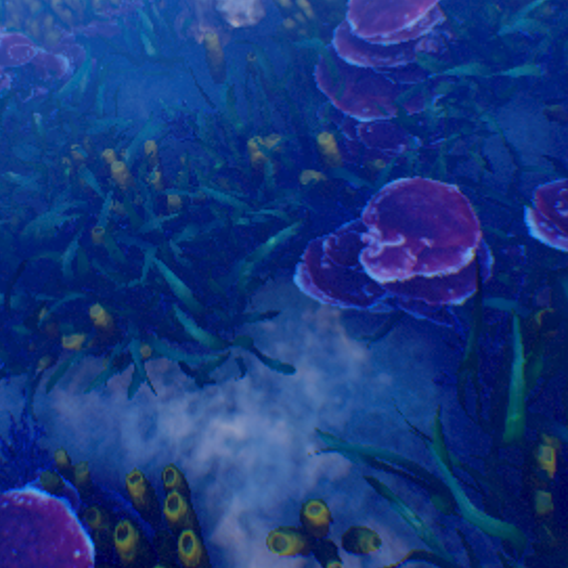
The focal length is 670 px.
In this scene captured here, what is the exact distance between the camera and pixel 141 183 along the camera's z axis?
621 centimetres

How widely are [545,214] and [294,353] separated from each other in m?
2.12

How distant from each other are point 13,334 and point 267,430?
241 centimetres

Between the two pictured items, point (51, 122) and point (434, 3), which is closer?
point (434, 3)

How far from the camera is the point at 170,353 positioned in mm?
5220

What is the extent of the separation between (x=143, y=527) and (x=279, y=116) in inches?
167

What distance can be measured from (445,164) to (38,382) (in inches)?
154

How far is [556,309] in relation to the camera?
4.94 meters

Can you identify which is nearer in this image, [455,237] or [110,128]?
[455,237]

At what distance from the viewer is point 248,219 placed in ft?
19.2

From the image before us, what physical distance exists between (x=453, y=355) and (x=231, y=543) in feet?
6.89

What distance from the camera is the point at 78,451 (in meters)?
5.28

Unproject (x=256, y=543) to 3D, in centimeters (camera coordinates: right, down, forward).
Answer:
(-24, 165, 489)

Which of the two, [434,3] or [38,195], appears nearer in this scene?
[434,3]

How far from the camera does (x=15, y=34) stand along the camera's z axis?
728cm

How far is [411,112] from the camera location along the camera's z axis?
6435 mm

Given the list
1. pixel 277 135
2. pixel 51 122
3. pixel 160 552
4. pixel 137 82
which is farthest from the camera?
pixel 137 82

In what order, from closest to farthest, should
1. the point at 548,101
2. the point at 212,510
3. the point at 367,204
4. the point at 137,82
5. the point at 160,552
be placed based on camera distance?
the point at 160,552
the point at 212,510
the point at 367,204
the point at 548,101
the point at 137,82

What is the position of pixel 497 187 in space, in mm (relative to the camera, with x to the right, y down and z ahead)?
(1752, -870, 6066)

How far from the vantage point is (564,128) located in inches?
239

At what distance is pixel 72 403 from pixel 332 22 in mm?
4550

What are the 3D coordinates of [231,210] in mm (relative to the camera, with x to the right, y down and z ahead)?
(-481, -665, 5941)

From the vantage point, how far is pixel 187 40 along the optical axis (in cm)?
806
